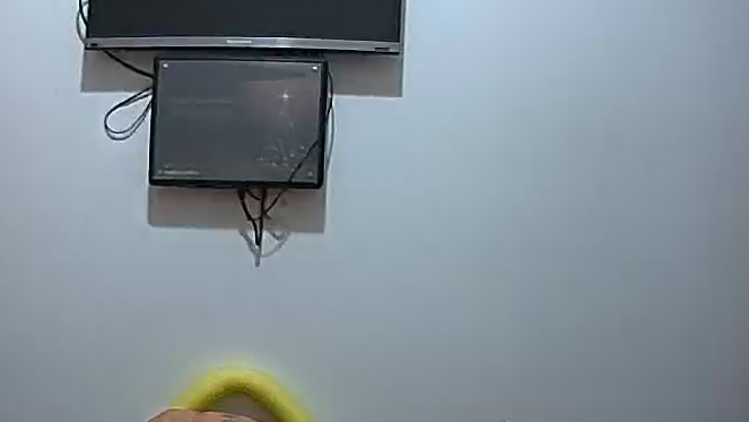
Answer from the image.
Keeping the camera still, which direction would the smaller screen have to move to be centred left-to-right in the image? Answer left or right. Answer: right
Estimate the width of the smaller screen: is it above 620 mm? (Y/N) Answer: N
